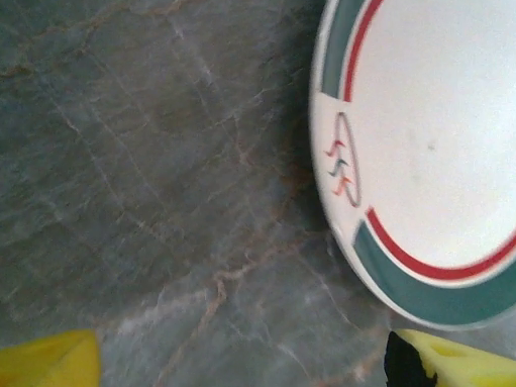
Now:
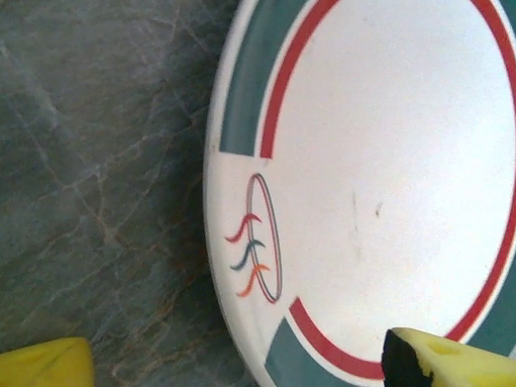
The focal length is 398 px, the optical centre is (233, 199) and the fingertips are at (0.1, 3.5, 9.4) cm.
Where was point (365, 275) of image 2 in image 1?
[423, 196]
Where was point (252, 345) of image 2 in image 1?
[344, 229]
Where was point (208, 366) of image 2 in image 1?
[307, 258]
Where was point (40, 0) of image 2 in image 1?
[201, 1]
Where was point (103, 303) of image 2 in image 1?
[239, 205]
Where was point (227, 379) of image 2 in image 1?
[320, 270]
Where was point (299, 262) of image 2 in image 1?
[372, 181]
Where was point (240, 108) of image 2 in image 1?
[332, 63]
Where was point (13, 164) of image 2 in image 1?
[187, 108]
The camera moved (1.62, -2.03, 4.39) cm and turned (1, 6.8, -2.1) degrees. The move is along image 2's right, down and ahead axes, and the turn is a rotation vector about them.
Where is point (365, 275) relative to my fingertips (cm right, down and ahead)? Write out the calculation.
Same point in image 1: (423, 196)
Lens distortion: small
Corrected for the turn = (423, 196) rotated by (-1, -6.8, 2.1) degrees = (368, 209)
Shift in y = 209 - 275 = -66 px
Pixels from centre = 209 - 199 = 10 px
Depth = (focal length · move down - pixels from centre · move ahead) / shift = (398 · (-2.03) - 10 · 4.39) / (-66) = (-807.94 - 43.9) / (-66) = -851.84 / (-66) = 12.9 cm
Right of the camera = (x - centre x) · depth / focal length = (365 - 233) · 12.9 / 398 = 4.3 cm
Down from the camera = (y - centre y) · depth / focal length = (275 - 199) · 12.9 / 398 = 2.5 cm
Offset = (right, down, depth) - fingertips = (4.3, 2.5, 12.9) - (0.1, 3.5, 9.4) = (4.2, -1.0, 3.5) cm
Would the fingertips close on that exact spot? no
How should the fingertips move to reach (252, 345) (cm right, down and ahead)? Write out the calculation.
Same point in image 1: (344, 229)
Lens distortion: small
Corrected for the turn = (344, 229) rotated by (-1, -6.8, 2.1) degrees = (293, 238)
Shift in y = 238 - 345 = -107 px
Pixels from centre = 238 - 199 = 39 px
Depth = (focal length · move down - pixels from centre · move ahead) / shift = (398 · (-2.03) - 39 · 4.39) / (-107) = (-807.94 - 171.21) / (-107) = -979.15 / (-107) = 9.2 cm
Right of the camera = (x - centre x) · depth / focal length = (252 - 233) · 9.2 / 398 = 0.4 cm
Down from the camera = (y - centre y) · depth / focal length = (345 - 199) · 9.2 / 398 = 3.4 cm
Offset = (right, down, depth) - fingertips = (0.4, 3.4, 9.2) - (0.1, 3.5, 9.4) = (0.3, -0.1, -0.2) cm
Would the fingertips close on that exact spot? yes
